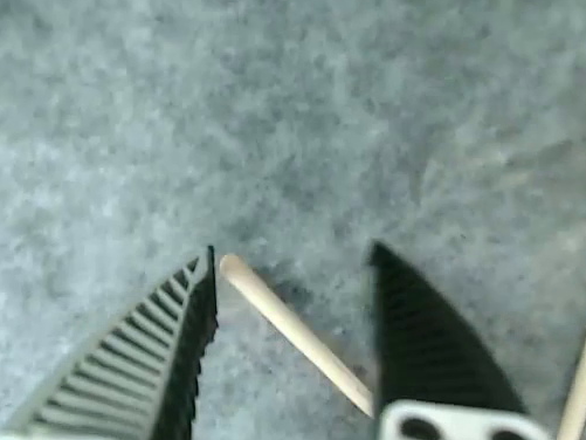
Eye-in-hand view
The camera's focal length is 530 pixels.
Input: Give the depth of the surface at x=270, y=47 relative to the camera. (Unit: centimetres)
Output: 10.7 cm
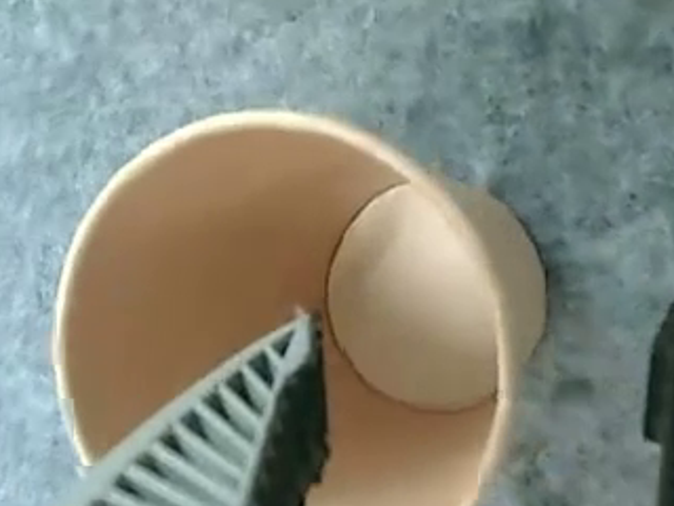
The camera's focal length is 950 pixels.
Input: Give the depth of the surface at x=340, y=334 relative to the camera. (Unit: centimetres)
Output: 23.0 cm
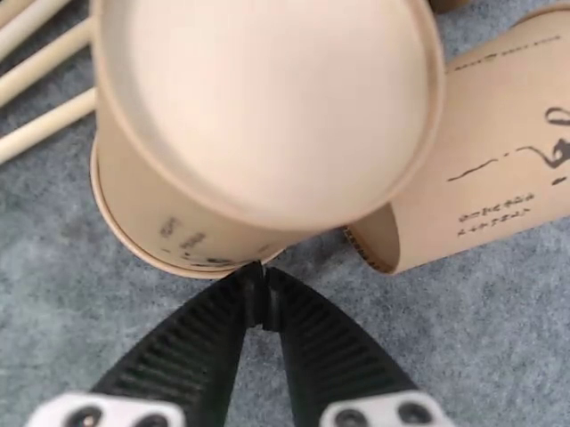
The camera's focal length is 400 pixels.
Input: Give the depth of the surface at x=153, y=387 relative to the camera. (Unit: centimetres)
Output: 8.1 cm
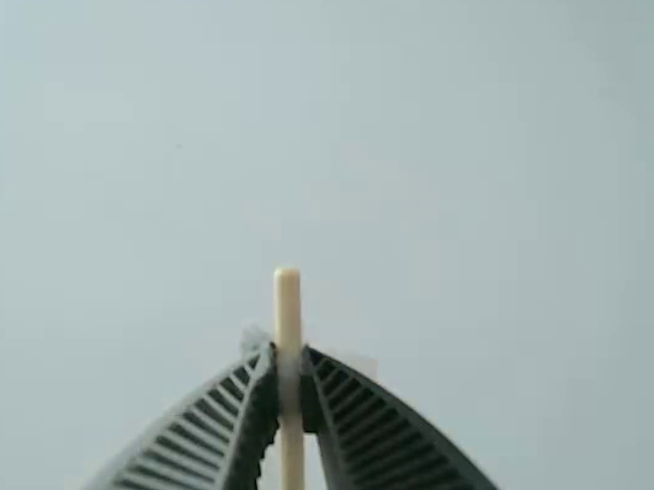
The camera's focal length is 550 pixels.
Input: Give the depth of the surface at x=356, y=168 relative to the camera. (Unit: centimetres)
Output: 47.9 cm
